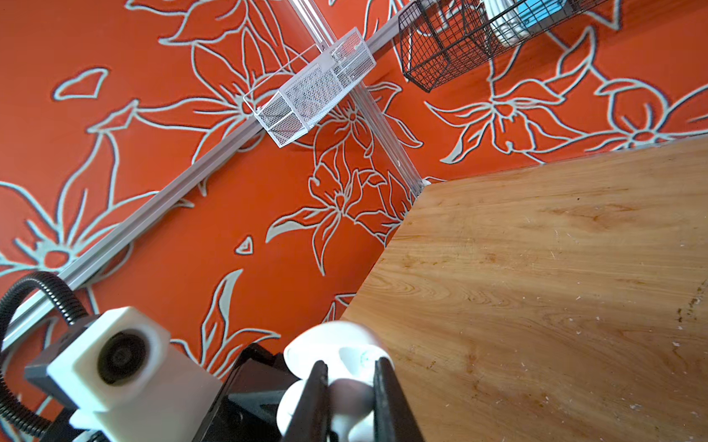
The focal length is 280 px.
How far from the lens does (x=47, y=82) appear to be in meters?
0.43

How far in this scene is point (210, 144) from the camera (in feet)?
1.87

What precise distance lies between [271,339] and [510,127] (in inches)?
27.03

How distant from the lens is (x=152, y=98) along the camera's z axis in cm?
51.5

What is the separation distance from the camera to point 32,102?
0.42m

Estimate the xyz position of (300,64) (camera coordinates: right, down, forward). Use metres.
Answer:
(-0.134, -0.369, 0.696)

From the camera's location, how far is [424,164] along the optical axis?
0.84 meters

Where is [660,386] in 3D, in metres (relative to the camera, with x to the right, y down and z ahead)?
(0.296, 0.149, 0.278)

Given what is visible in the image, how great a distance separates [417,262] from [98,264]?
575mm

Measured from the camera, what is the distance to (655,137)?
1.580 ft

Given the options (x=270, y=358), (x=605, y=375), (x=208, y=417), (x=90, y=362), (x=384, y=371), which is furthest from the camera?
(x=605, y=375)

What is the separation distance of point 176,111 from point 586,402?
2.418 feet

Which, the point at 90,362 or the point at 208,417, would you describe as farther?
the point at 208,417

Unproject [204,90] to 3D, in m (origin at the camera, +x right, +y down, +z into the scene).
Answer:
(-0.306, -0.250, 0.566)

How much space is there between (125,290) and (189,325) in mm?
122

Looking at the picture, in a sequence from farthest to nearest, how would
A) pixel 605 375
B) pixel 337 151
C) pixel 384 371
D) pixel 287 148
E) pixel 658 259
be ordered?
pixel 337 151 > pixel 287 148 > pixel 658 259 > pixel 605 375 > pixel 384 371

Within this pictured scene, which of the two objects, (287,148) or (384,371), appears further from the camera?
(287,148)

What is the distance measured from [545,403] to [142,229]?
2.046 ft

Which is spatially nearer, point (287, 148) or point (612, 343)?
point (612, 343)

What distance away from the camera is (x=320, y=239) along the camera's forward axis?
711 mm

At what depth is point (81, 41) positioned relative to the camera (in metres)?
0.46

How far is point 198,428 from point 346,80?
0.57m

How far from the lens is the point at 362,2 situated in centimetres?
61.4
